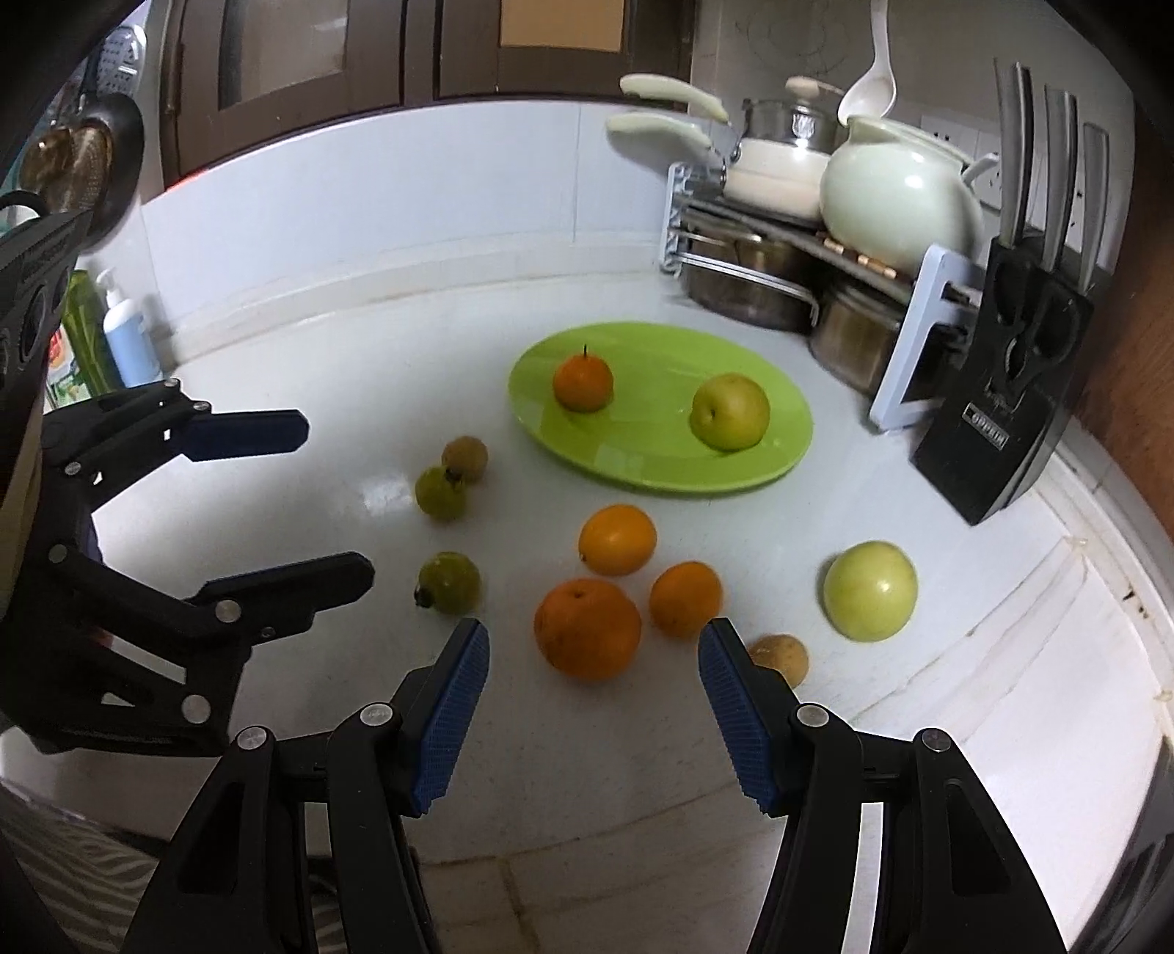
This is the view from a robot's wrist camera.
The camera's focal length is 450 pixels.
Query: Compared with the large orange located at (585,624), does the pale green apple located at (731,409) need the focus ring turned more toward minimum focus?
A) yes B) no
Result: B)
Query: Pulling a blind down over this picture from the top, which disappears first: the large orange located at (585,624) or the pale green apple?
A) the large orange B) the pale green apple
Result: B)
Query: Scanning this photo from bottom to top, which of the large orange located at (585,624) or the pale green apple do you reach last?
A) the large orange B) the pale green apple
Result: B)
